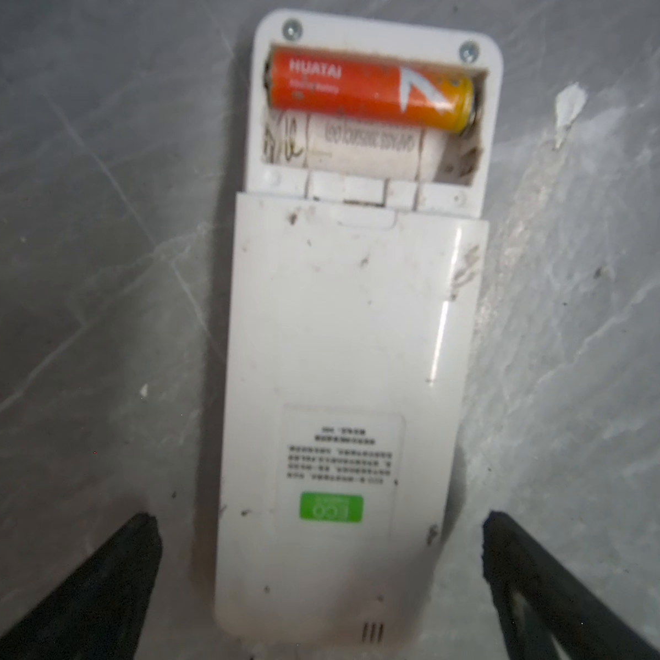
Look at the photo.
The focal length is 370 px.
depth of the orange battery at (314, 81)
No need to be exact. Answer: 8 cm
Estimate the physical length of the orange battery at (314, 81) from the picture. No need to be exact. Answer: 5 cm
